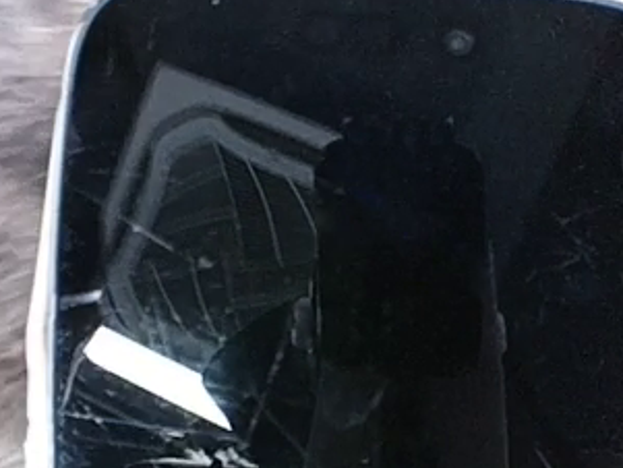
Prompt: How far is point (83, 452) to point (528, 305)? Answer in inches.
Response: Approximately 2.0 in.

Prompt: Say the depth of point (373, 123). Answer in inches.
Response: Approximately 2.7 in.

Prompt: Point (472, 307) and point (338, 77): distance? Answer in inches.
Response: Approximately 1.0 in.

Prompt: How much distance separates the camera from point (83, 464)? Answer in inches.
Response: Approximately 2.9 in.

